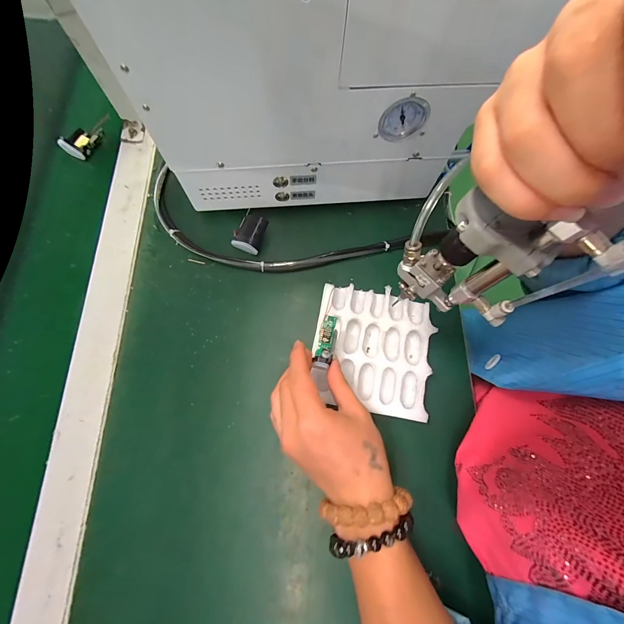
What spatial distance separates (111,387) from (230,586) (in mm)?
232

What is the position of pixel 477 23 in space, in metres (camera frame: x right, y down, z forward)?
(0.114, -0.199, 0.206)

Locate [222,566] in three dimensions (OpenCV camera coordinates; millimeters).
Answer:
(-87, 246, 289)

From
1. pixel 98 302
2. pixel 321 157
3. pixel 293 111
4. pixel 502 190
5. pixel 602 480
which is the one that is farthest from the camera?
pixel 98 302

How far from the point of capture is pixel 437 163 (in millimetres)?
334

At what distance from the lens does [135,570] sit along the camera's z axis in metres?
0.287

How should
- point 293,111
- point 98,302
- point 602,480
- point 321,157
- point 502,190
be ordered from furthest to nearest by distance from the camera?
point 98,302 → point 321,157 → point 293,111 → point 602,480 → point 502,190

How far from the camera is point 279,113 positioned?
26.4cm

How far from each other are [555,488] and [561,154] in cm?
21.9

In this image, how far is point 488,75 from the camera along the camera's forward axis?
240 mm

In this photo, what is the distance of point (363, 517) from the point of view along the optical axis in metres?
0.221

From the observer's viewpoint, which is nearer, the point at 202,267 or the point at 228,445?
the point at 228,445

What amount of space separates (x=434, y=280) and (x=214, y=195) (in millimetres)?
273

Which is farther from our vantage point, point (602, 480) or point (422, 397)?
point (422, 397)

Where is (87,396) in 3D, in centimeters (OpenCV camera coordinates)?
(-24.2, 9.1, 32.3)

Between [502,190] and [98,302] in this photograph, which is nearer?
[502,190]

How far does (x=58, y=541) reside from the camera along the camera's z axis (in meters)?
0.281

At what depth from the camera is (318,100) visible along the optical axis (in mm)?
254

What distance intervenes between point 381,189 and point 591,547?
1.153ft

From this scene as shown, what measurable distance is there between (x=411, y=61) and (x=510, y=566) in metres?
0.389

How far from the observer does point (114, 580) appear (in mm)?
283

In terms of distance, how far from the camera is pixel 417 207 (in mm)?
409

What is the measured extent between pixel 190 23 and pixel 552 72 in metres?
0.219
